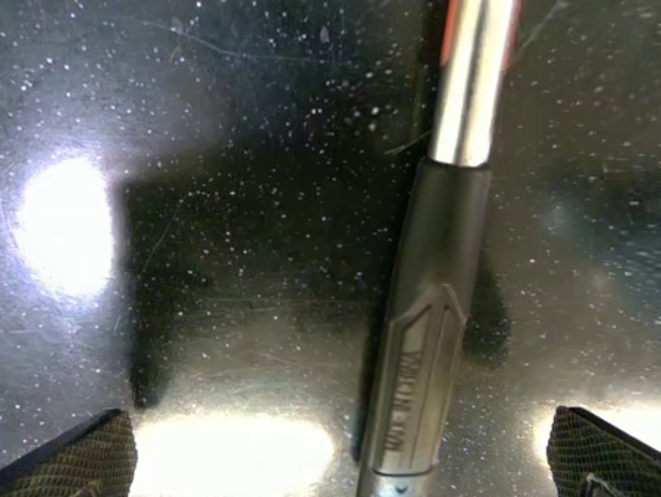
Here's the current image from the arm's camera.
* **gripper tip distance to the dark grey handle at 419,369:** 1.8cm
